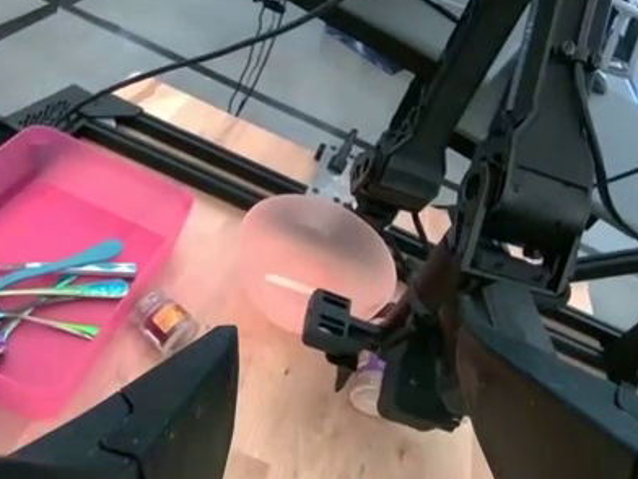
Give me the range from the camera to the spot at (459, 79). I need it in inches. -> ~20.0 inches
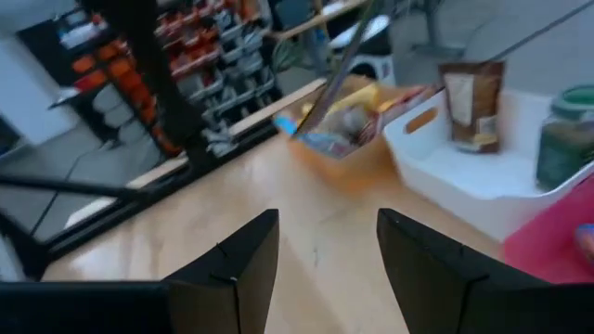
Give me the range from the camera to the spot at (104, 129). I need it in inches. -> ~137.8 inches
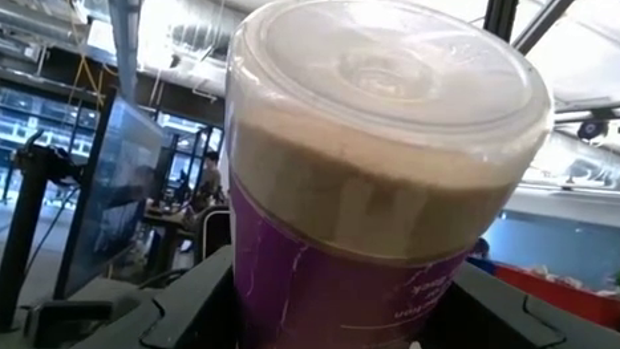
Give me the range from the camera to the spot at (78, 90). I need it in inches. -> ~197.8 inches
